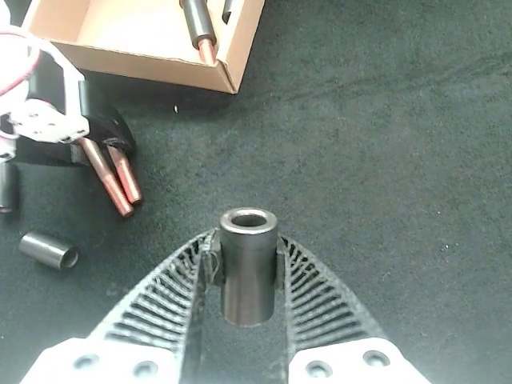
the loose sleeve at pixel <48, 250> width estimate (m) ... 0.018
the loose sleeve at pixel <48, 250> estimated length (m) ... 0.040
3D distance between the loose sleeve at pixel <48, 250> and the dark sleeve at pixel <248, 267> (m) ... 0.183
